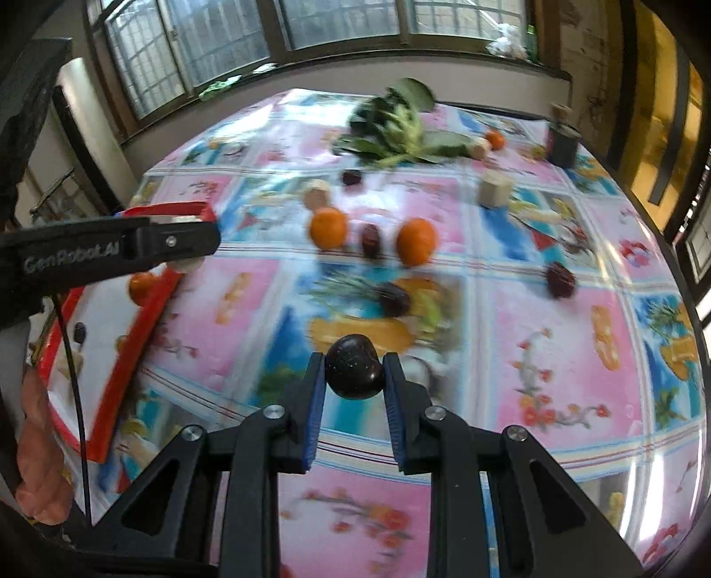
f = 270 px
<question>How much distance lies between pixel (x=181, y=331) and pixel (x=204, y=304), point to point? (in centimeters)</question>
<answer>about 3.1 cm</answer>
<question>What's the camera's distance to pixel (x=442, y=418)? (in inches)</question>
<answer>about 2.9 in</answer>
